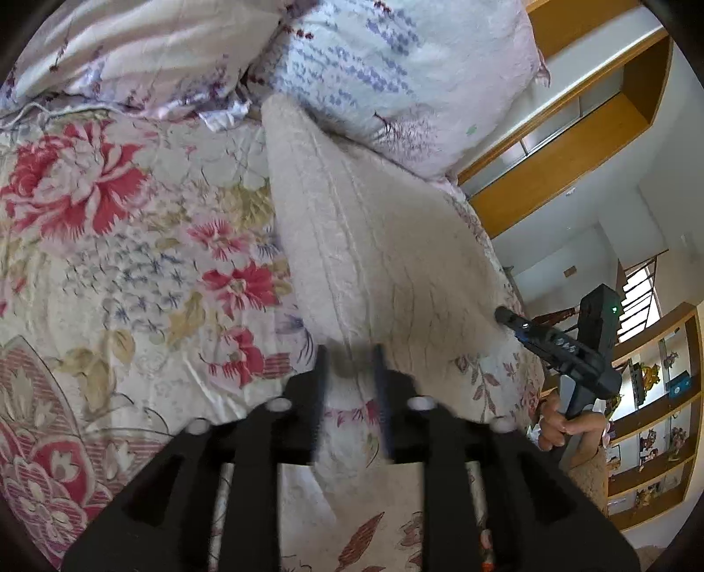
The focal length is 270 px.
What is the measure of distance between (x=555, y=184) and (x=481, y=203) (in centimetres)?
53.8

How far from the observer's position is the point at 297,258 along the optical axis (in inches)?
5.73

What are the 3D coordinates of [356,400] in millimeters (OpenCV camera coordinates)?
(4, 66, 156)

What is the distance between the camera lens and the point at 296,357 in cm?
14.7

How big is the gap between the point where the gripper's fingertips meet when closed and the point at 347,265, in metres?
0.049

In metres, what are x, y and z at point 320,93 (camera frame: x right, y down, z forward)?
(-0.031, -0.209, 0.232)

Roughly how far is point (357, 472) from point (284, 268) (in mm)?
134

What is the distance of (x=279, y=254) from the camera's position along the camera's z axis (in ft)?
0.561

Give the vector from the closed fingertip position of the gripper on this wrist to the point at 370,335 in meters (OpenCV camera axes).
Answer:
(0.011, -0.013, 0.002)

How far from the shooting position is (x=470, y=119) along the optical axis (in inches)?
12.35

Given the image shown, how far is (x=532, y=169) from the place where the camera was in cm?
126.3

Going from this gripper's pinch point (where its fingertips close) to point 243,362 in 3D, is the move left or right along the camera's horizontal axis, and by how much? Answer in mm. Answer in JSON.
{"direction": "left", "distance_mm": 53}

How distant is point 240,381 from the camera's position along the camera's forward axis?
0.121 meters

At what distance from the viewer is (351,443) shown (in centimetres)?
14.1

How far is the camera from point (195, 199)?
14.6 centimetres

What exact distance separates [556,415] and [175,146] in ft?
1.402

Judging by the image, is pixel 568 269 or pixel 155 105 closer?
pixel 155 105

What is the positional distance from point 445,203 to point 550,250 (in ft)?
12.708

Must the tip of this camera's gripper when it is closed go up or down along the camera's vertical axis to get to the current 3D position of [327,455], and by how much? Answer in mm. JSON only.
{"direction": "down", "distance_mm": 54}

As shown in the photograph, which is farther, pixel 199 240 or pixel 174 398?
pixel 199 240

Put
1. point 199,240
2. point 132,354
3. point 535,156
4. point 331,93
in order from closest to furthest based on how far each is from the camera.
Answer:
point 132,354 → point 199,240 → point 331,93 → point 535,156

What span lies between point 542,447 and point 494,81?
0.474 meters

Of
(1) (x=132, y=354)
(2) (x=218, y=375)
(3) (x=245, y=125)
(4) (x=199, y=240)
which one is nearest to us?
(1) (x=132, y=354)

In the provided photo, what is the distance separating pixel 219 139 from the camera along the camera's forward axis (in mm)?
179

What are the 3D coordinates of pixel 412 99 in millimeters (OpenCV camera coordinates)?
(77, -235, 266)
